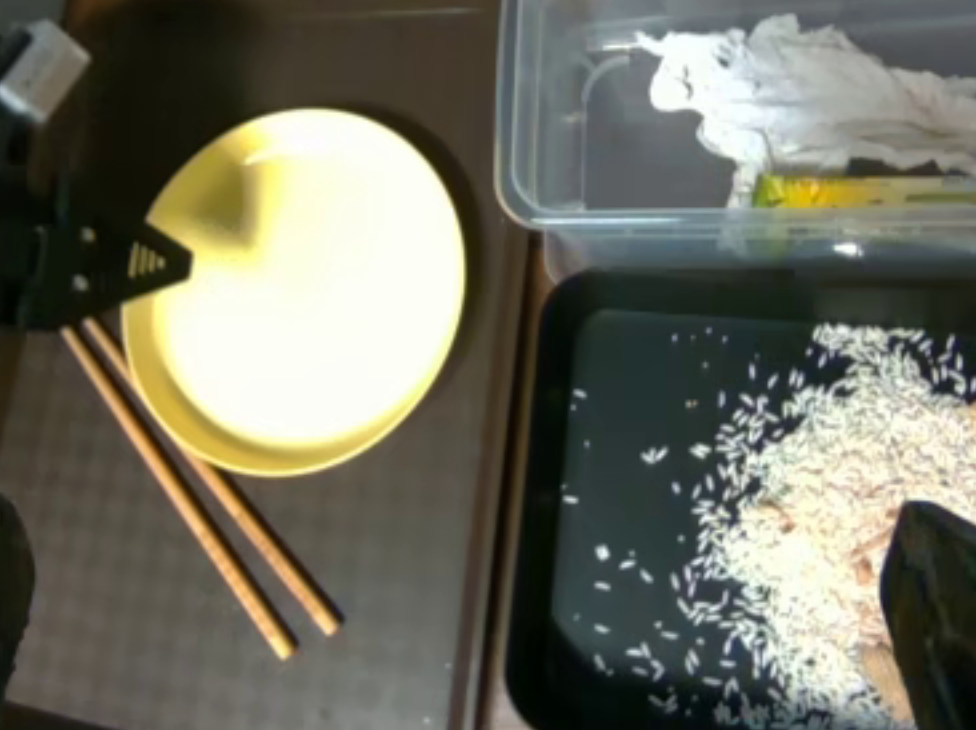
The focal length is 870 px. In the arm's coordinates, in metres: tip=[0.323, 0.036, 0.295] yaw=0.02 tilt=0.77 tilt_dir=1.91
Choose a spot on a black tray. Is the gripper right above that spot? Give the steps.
Black tray: pixel (628, 390)
Going straight down, the gripper lands at: (650, 536)
Gap right in the image ≈ -0.007 m
Gap up in the image ≈ 0.063 m
Image right, in the arm's axes = (cos(yaw), sin(yaw)) = (cos(0.02), sin(0.02)) = (1.000, 0.020)
Image up, in the arm's axes = (-sin(yaw), cos(yaw)) = (-0.020, 1.000)
Move = gap right × image right + gap up × image up = -0.007 × (1.000, 0.020) + 0.063 × (-0.020, 1.000) = (-0.008, 0.063) m
New position = tip + move = (0.323, 0.036) + (-0.008, 0.063) = (0.315, 0.099) m
Length of the move = √((-0.008)² + 0.063²) = 0.064 m
Lined up (within 0.02 m)? 0.064 ≥ 0.02, so no
